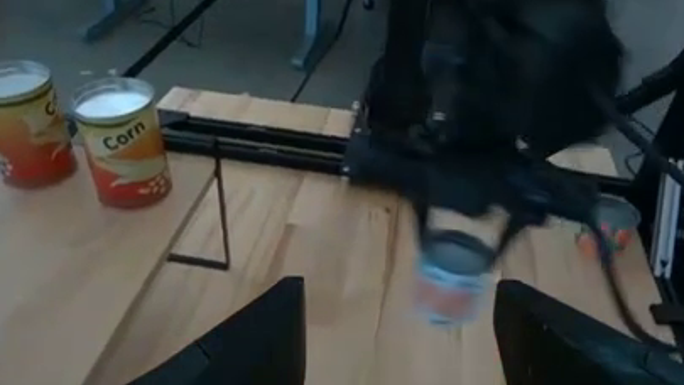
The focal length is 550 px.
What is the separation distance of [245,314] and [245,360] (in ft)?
0.054

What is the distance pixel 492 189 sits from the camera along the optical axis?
36.1cm

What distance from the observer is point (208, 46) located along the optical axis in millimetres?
3173

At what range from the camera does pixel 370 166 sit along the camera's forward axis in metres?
0.429

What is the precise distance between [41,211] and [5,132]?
0.244 feet

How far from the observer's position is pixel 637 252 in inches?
28.20

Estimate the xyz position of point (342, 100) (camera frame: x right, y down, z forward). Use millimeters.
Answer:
(3, -452, 2723)

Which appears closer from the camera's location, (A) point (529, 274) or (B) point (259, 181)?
(A) point (529, 274)

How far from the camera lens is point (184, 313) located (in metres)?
0.605

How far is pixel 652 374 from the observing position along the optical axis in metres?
0.066

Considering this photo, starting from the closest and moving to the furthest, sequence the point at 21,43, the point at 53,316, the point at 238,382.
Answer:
the point at 238,382 < the point at 53,316 < the point at 21,43

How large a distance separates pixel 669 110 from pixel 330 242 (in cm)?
45.6

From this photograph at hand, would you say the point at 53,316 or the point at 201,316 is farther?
the point at 201,316

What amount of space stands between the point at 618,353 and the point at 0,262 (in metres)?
0.494

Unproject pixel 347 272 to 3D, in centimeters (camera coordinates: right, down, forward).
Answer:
(0.7, 9.8, 66.5)

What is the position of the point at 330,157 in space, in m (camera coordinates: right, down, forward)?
(-0.017, -0.052, 0.834)

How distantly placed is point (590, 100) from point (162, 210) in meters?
0.375

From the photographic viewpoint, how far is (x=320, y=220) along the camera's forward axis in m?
0.737

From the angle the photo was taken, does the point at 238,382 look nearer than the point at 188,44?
Yes

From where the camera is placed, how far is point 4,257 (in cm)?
45.4

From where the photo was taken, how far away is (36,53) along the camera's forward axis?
3057 mm

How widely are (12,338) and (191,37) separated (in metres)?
3.111

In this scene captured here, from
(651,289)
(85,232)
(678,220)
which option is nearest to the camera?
(85,232)
